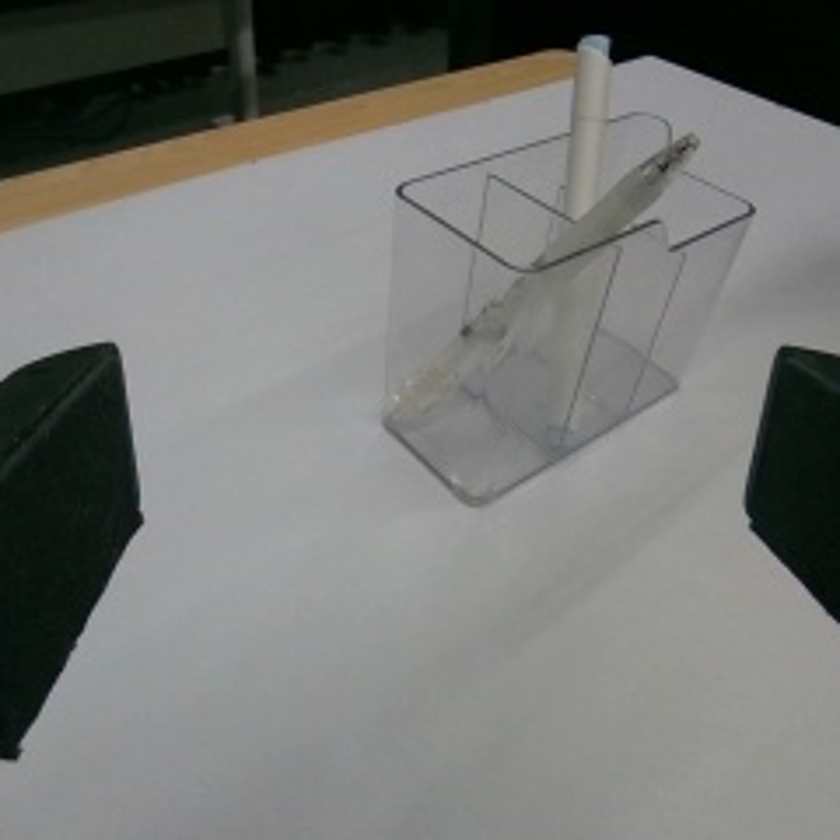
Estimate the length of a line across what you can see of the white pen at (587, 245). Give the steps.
Physical span ≈ 13.9 cm
Edges: (398, 422), (695, 145)
Span in pixels = √((695 − 398)² + (422 − 145)²) = 406 px
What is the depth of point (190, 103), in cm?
215.3
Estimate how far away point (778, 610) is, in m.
0.26
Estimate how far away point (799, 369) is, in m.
0.09
